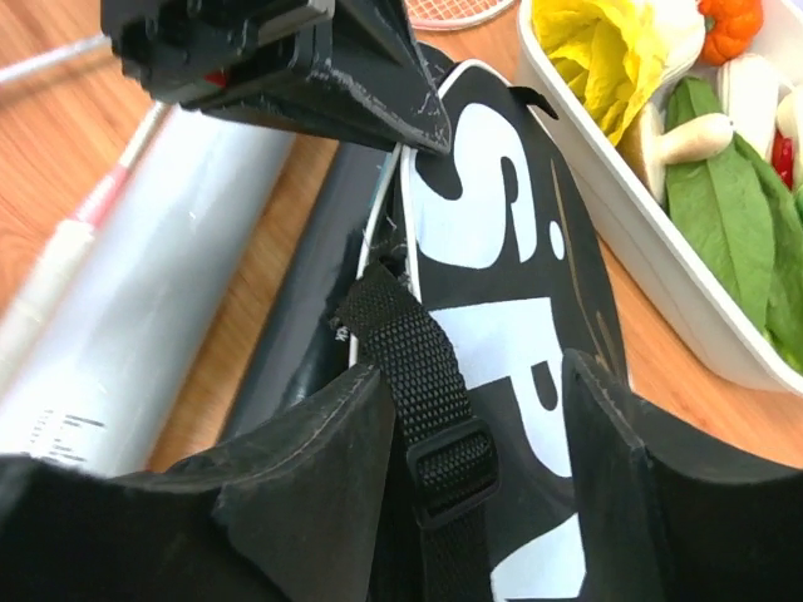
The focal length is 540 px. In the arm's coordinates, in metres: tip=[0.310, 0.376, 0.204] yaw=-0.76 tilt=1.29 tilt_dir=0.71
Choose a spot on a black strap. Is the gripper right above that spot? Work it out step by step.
Black strap: pixel (452, 454)
Going straight down, the gripper lands at: (459, 363)
Offset right in the image ≈ -0.001 m
Offset up in the image ≈ -0.024 m
Image right, in the arm's axes = (cos(yaw), sin(yaw)) = (cos(-0.76), sin(-0.76)) = (0.725, -0.689)
Image up, in the arm's axes = (-sin(yaw), cos(yaw)) = (0.689, 0.725)
Move = offset right * image right + offset up * image up = -0.001 * (0.725, -0.689) + (-0.024) * (0.689, 0.725) = (-0.017, -0.017) m
Goal = tip + move = (0.310, 0.376) + (-0.017, -0.017) = (0.293, 0.359) m
Length of the move = sqrt((-0.017)^2 + (-0.017)^2) = 0.024 m
Lined up (within 0.02 m)? 0.024 >= 0.02, so no
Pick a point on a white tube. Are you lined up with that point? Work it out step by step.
White tube: pixel (85, 406)
Going straight down, the gripper lands at: (459, 363)
Offset right in the image ≈ -0.128 m
Offset up in the image ≈ 0.004 m
Image right, in the arm's axes = (cos(yaw), sin(yaw)) = (cos(-0.76), sin(-0.76)) = (0.725, -0.689)
Image up, in the arm's axes = (-sin(yaw), cos(yaw)) = (0.689, 0.725)
Move = offset right * image right + offset up * image up = -0.128 * (0.725, -0.689) + 0.004 * (0.689, 0.725) = (-0.090, 0.091) m
Goal = tip + move = (0.310, 0.376) + (-0.090, 0.091) = (0.220, 0.467) m
Length of the move = sqrt((-0.090)^2 + 0.091^2) = 0.128 m
Lined up (within 0.02 m)? 0.128 >= 0.02, so no
